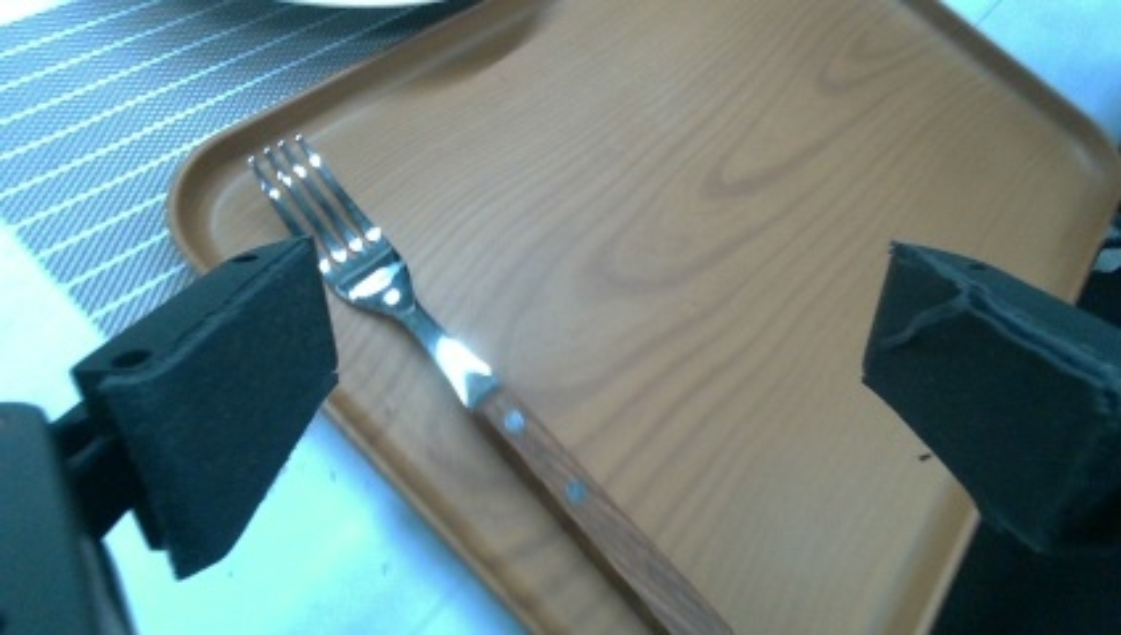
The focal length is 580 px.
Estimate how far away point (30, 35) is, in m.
0.195
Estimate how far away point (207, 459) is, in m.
0.065
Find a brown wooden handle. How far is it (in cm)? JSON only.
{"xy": [664, 596], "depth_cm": 16.8}
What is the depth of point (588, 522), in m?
0.171
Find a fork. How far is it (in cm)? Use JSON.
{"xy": [363, 268], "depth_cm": 18.6}
